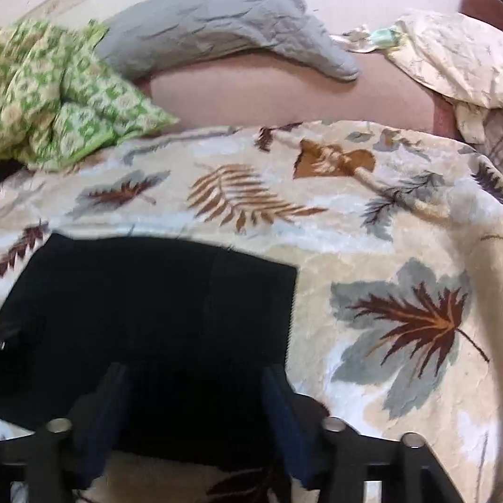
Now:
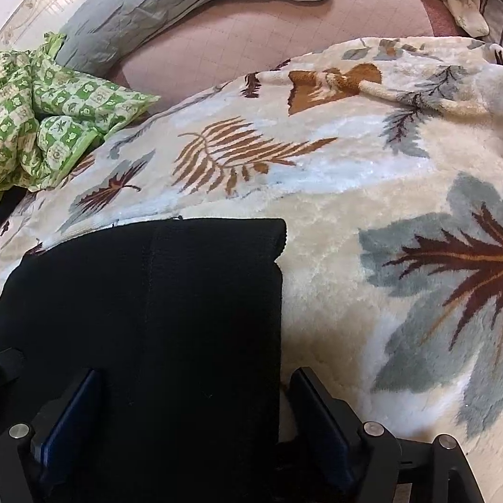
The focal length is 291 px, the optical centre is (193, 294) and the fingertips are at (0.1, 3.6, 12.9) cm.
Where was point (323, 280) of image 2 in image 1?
[302, 309]
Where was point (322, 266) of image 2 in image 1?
[303, 300]
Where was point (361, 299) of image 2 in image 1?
[328, 325]
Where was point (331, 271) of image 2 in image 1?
[309, 304]
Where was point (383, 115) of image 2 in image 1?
[367, 200]
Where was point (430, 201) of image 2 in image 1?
[385, 272]
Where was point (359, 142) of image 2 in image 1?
[343, 217]
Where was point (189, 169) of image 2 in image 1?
[203, 199]
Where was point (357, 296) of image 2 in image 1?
[325, 323]
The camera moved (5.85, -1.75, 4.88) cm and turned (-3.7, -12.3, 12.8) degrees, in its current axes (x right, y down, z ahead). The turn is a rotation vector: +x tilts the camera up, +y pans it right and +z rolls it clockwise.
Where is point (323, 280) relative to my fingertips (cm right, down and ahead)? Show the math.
Match in image 1: (302, 309)
Lens distortion: small
Corrected for the turn = (302, 309) rotated by (3.7, 12.3, -12.8) degrees = (379, 256)
Shift in x = 379 - 323 = 56 px
Pixels from centre = 379 - 193 = 186 px
Depth = (focal length * move right - pixels from centre * move ahead) / shift = (291 * 5.85 - 186 * 4.88) / 56 = (1702.35 - 907.68) / 56 = 794.67 / 56 = 14.2 cm
Right of the camera ~ 6.8 cm
Down from the camera ~ -0.7 cm
From the fingertips = (right, down, depth) - fingertips = (6.8, -0.7, 14.2) - (0.1, 3.6, 12.9) = (6.7, -4.3, 1.3) cm
If I closed now, would that point be between the fingertips? no
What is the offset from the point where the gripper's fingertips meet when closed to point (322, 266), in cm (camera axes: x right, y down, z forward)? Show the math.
Match in image 1: (303, 300)
Lens distortion: small
Corrected for the turn = (303, 300) rotated by (3.7, 12.3, -12.8) degrees = (378, 246)
Shift in x = 378 - 322 = 56 px
Pixels from centre = 378 - 193 = 185 px
Depth = (focal length * move right - pixels from centre * move ahead) / shift = (291 * 5.85 - 185 * 4.88) / 56 = (1702.35 - 902.8) / 56 = 799.55 / 56 = 14.3 cm
Right of the camera ~ 6.8 cm
Down from the camera ~ -1.4 cm
From the fingertips = (right, down, depth) - fingertips = (6.8, -1.4, 14.3) - (0.1, 3.6, 12.9) = (6.7, -5.0, 1.4) cm
If I closed now, would that point be between the fingertips? no
